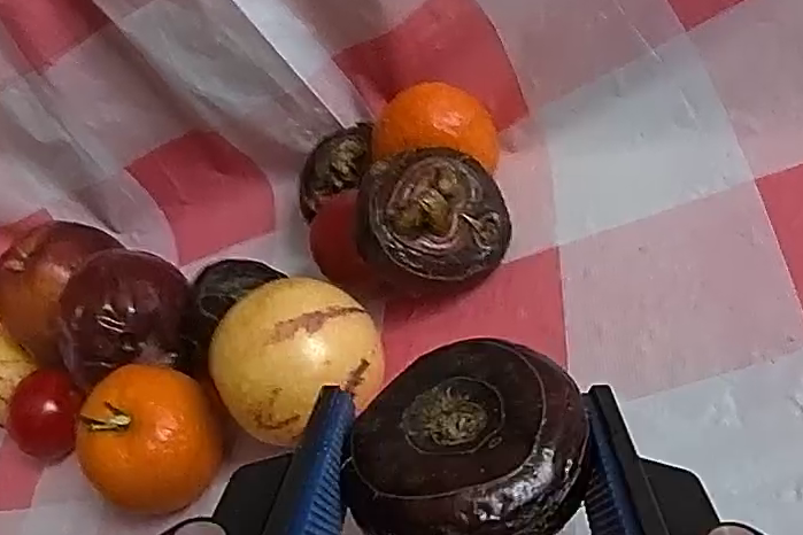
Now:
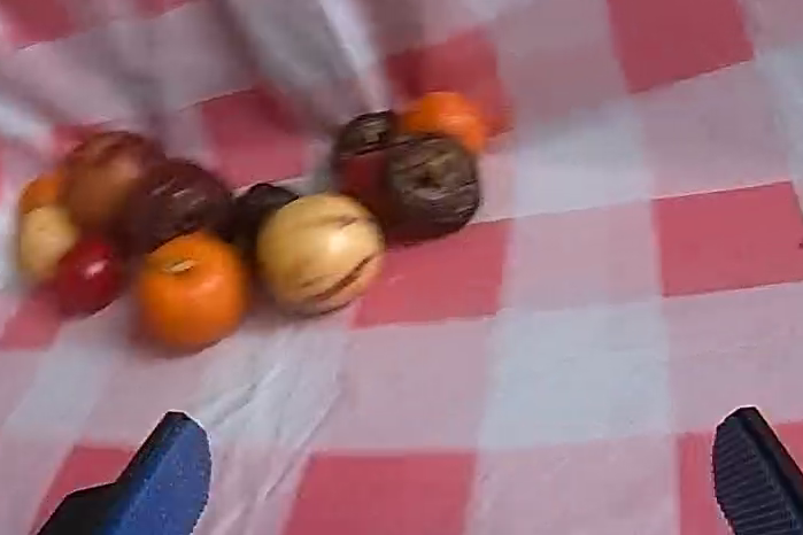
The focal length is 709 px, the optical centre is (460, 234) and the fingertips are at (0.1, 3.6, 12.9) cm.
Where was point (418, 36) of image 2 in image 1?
[375, 13]
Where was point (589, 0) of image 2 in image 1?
out of view
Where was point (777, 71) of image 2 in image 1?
out of view
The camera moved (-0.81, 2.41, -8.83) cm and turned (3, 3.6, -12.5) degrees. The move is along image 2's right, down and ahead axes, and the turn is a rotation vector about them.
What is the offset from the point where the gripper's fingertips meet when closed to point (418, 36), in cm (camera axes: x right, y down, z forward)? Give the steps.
Same point in image 1: (375, 13)
Lens distortion: small
Corrected for the turn = (375, 13) rotated by (-3, -3.6, 12.5) degrees = (377, 34)
Disparity in x = 377 - 418 = -41 px
Pixels from centre = 377 - 460 = -83 px
Depth = (focal length * move right - pixels from centre * move ahead) / disparity = (709 * (-0.81) - (-83) * (-8.83)) / (-41) = (-574.29 - 732.89) / (-41) = -1307.18 / (-41) = 31.9 cm
Right of the camera ~ -2.0 cm
Down from the camera ~ -9.2 cm
Offset = (right, down, depth) - fingertips = (-2.0, -9.2, 31.9) - (0.1, 3.6, 12.9) = (-2.1, -12.8, 19.0) cm
Between the fingers? no
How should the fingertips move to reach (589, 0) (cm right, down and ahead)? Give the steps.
Same point in image 1: out of view, so can't triangulate
Depth by eye ~ 28.9 cm
Right of the camera ~ 5.5 cm
Down from the camera ~ -10.1 cm
Offset = (right, down, depth) - fingertips = (5.5, -10.1, 28.9) - (0.1, 3.6, 12.9) = (5.4, -13.7, 16.0) cm
Between the fingers? no
